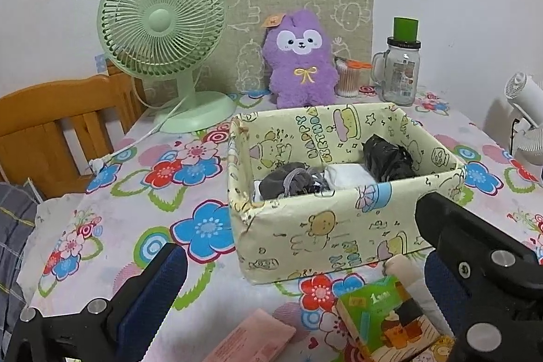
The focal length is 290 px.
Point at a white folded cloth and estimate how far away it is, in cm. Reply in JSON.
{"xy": [350, 174], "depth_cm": 32.0}
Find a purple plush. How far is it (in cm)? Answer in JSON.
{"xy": [301, 62], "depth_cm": 52.5}
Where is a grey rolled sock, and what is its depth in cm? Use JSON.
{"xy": [287, 181], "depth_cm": 29.2}
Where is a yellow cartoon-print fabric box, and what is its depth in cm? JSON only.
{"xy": [338, 234], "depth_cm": 21.0}
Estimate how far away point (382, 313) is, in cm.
18.8
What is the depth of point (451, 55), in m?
0.677
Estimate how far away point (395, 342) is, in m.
0.169
